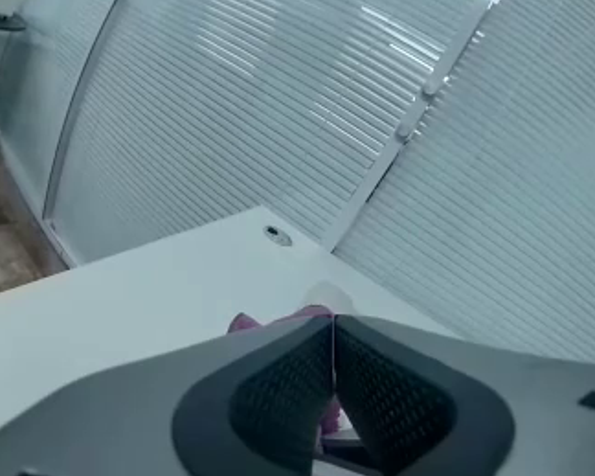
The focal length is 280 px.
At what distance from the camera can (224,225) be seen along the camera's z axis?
511mm

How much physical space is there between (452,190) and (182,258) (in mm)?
545

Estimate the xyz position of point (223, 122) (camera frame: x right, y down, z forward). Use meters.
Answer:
(-0.202, -0.296, 0.681)

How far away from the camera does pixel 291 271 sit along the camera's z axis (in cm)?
50.4

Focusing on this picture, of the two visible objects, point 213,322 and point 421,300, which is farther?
point 421,300

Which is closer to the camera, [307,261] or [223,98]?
[307,261]

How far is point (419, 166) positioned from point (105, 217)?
104.0 centimetres

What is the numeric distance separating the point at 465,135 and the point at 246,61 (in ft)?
1.860

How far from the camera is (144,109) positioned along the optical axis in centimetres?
76.0

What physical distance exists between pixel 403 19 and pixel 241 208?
61.4 cm

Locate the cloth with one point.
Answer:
(243, 324)

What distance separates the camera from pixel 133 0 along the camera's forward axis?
68.1cm

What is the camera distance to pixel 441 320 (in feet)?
2.095

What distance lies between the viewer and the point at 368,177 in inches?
22.85

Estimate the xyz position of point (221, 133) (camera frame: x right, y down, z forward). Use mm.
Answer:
(-206, -269, 691)

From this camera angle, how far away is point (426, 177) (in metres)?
0.563

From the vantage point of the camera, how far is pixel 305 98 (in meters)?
0.596

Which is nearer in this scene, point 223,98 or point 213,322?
point 213,322
